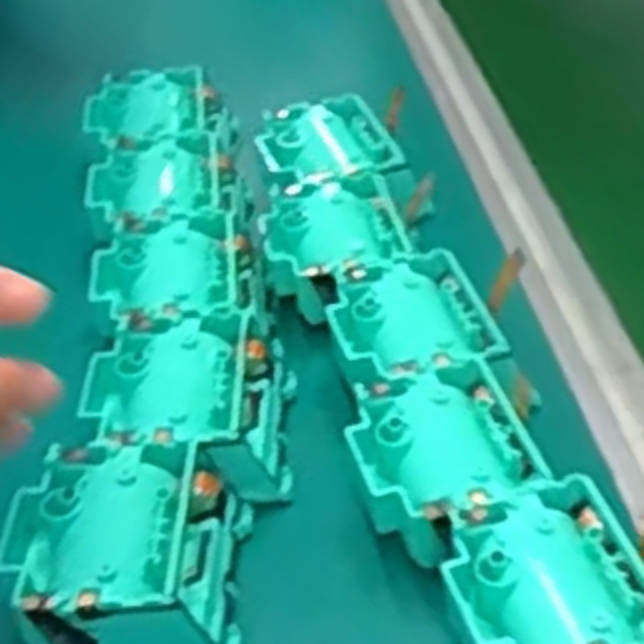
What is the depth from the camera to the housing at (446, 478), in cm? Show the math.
Opposite edges: (369, 513), (508, 397)
Real size across the line of sight ≈ 7.0 cm
Size in pixels = sqrt((508 - 369)^2 + (513 - 397)^2) = 181 px
Focal length ≈ 1260 px
Distance from the camera = focal length * real size / size in pixels = 1260 * 7.0 / 181 = 48.7 cm
